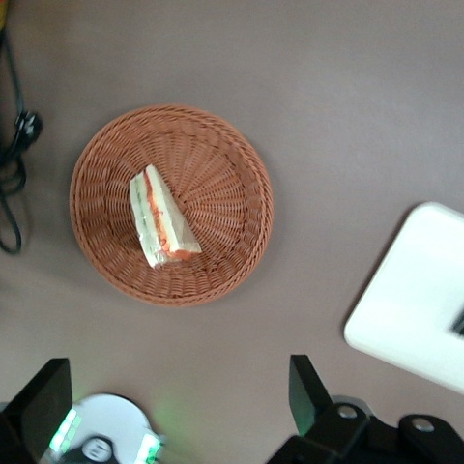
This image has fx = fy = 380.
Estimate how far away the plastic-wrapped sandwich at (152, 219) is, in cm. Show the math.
Physical size ≈ 6.5 cm
Opposite edges: (136, 229), (177, 207)
Apparent size = √((177 - 136)² + (229 - 207)²) = 47 px
Distance from the camera = focal length × physical size / apparent size = 380 × 6.5 / 47 = 52.6 cm
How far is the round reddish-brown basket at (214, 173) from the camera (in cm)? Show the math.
Physical size ≈ 29.2 cm
Opposite edges: (71, 205), (273, 205)
Apparent size = 273 - 71 = 202 px
Distance from the camera = focal length × physical size / apparent size = 380 × 29.2 / 202 = 54.9 cm
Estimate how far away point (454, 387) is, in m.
0.658
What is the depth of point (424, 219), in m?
0.580
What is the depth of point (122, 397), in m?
0.688
